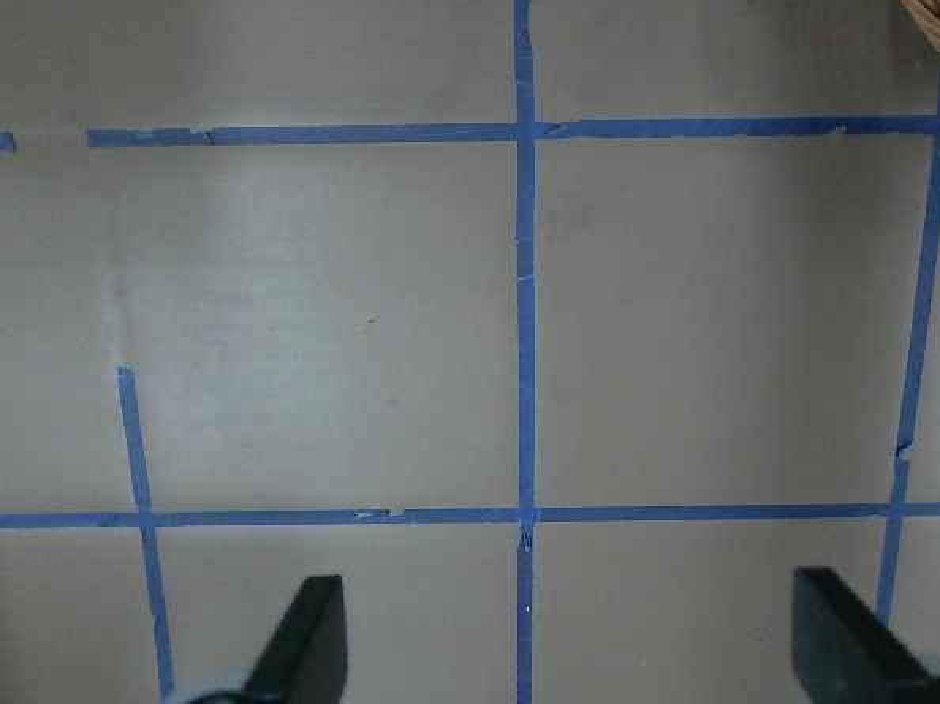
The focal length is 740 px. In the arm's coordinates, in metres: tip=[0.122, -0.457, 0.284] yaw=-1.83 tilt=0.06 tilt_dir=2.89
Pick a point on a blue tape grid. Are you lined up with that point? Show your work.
Blue tape grid: at (524, 325)
Going straight down, the gripper lands at: (530, 338)
Offset right in the image ≈ -0.003 m
Offset up in the image ≈ 0.008 m
Image right, in the arm's axes = (cos(yaw), sin(yaw)) = (cos(-1.83), sin(-1.83)) = (-0.256, -0.967)
Image up, in the arm's axes = (-sin(yaw), cos(yaw)) = (0.967, -0.256)
Move = offset right * image right + offset up * image up = -0.003 * (-0.256, -0.967) + 0.008 * (0.967, -0.256) = (0.009, 0.001) m
New position = tip + move = (0.122, -0.457) + (0.009, 0.001) = (0.131, -0.456) m
Distance to move = sqrt(0.009^2 + 0.001^2) = 0.009 m
Lined up (within 0.02 m)? 0.009 < 0.02, so yes
